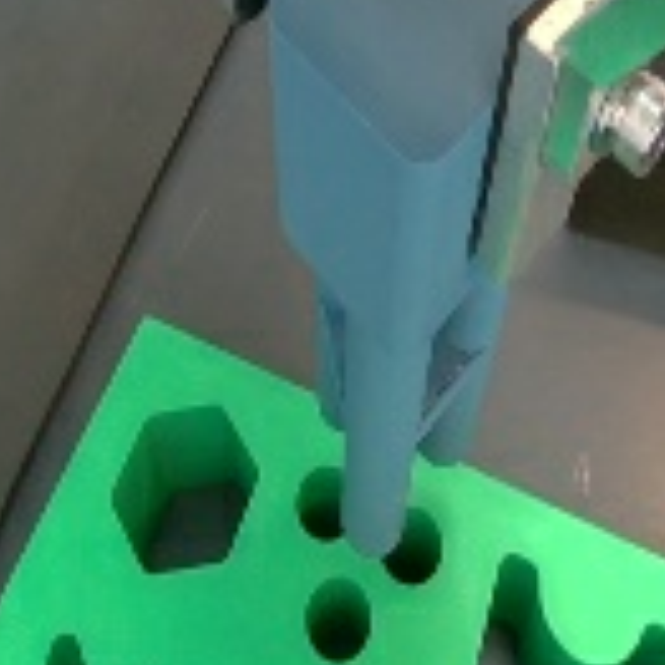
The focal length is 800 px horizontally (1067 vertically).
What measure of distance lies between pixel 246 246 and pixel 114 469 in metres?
0.132

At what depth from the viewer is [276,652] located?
0.267m

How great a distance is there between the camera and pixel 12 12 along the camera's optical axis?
0.366m

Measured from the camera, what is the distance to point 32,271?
35.9 centimetres

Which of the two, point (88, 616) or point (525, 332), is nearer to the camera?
point (88, 616)

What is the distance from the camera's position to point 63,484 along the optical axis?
29.5 cm

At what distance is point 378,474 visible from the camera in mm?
215

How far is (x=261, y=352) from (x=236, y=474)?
0.054 m

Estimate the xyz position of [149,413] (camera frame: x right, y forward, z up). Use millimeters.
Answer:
(-70, 306, -23)

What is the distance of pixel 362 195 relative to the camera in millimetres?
152

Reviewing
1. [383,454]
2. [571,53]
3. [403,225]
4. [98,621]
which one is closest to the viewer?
[571,53]

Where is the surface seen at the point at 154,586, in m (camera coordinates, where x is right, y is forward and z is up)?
(-0.061, 0.277, -0.065)

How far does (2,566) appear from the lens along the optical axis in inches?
13.18

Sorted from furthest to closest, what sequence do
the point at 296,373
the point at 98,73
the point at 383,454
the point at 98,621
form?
the point at 98,73 → the point at 296,373 → the point at 98,621 → the point at 383,454

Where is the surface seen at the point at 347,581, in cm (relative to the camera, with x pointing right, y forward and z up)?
(0.5, 27.7, -6.3)

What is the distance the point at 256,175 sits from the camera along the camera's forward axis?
0.422 metres

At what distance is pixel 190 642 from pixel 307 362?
128 millimetres

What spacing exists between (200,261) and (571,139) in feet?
0.954

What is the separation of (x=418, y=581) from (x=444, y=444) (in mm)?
79

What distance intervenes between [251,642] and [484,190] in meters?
0.162

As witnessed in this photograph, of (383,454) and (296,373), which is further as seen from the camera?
(296,373)

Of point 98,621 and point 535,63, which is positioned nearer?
point 535,63

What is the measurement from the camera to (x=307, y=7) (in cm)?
14.6
